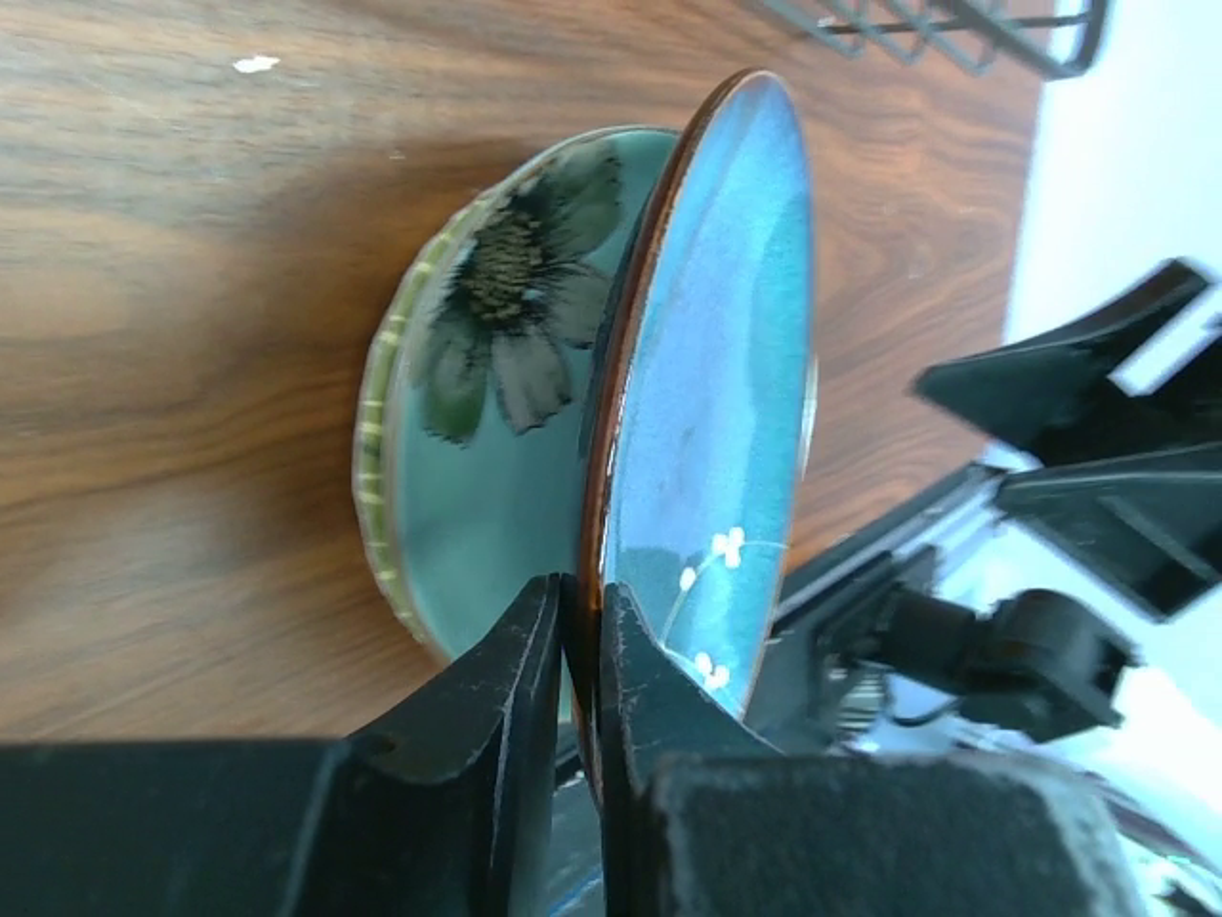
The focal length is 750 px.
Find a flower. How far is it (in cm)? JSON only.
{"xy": [520, 295], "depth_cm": 21.9}
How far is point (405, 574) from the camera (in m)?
0.197
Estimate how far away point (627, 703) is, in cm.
8.3
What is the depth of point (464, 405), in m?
0.212
